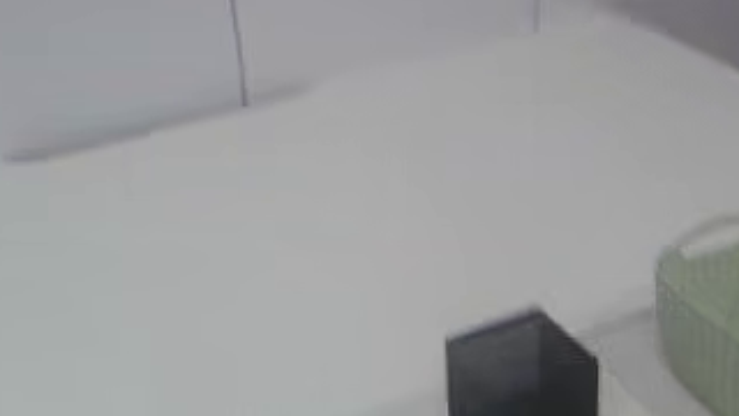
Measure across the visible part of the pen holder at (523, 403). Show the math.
True size ≈ 9.3 cm
Opposite edges: (449, 403), (596, 403)
Apparent size = 596 - 449 = 147 px
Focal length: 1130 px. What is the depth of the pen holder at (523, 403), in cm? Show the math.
Distance = focal length × true size / apparent size = 1130 × 9.3 / 147 = 71.5 cm
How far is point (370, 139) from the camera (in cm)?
119.8
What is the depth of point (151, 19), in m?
1.225
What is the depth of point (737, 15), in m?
1.533
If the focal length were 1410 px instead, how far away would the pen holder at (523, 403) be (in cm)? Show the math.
Distance = focal length × true size / apparent size = 1410 × 9.3 / 147 = 89.2 cm
